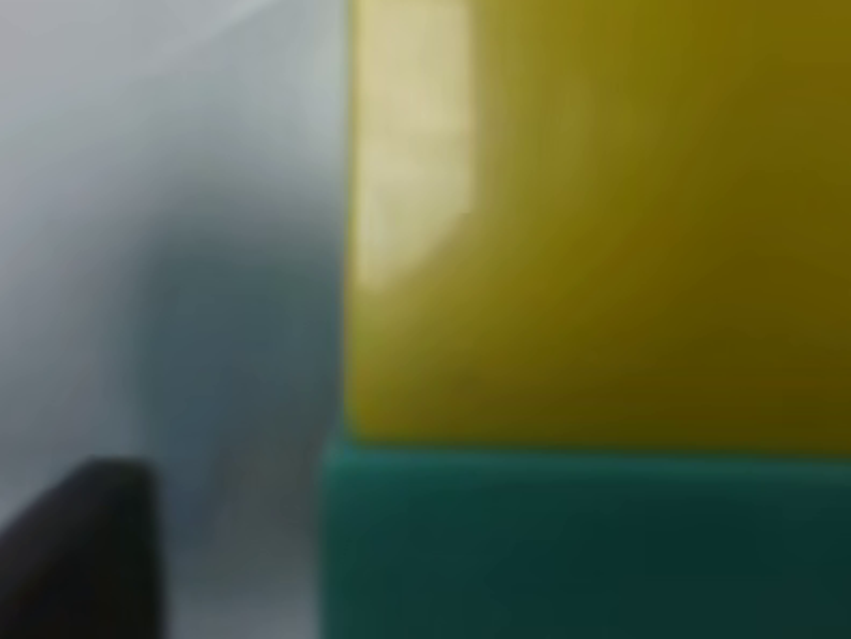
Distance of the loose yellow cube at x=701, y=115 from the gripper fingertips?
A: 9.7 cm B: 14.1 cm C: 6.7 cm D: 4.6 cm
D

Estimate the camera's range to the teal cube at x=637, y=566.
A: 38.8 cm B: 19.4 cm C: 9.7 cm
C

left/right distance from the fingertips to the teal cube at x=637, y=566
Right 0.6 cm.

